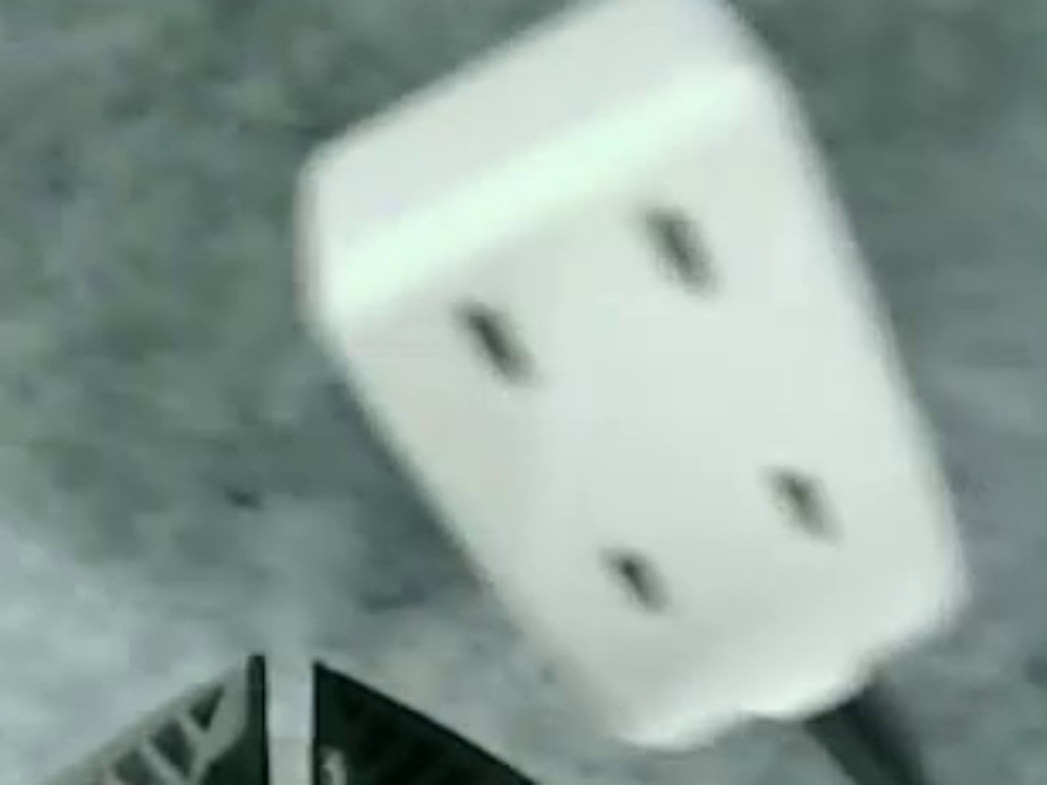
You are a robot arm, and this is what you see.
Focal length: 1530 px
> Roughly how long would you say the plug at x=586, y=287 is?
A. 0.02 m
B. 0.08 m
C. 0.05 m
D. 0.04 m
C. 0.05 m
> I'd like to know the width of the plug at x=586, y=287.
A. 0.03 m
B. 0.06 m
A. 0.03 m
> What is the depth value of the plug at x=586, y=287?
A. 0.04 m
B. 0.02 m
C. 0.09 m
D. 0.06 m
C. 0.09 m
